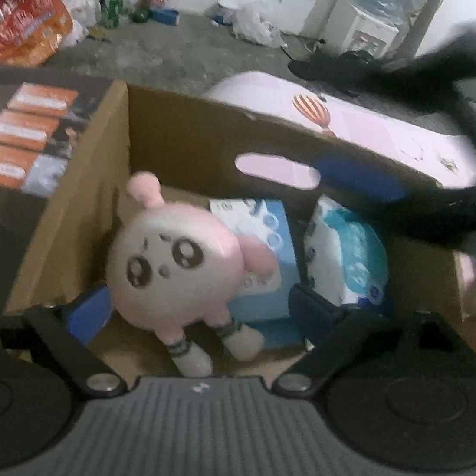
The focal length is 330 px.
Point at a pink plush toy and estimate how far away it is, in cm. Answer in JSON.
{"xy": [175, 265], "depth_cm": 19.0}
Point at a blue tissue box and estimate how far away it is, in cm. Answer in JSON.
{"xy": [260, 305], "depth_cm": 25.1}
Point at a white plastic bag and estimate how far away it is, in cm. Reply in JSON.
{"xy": [253, 24], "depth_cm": 138.0}
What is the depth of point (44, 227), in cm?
15.7
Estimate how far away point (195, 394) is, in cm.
5.8
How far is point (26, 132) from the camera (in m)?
0.390
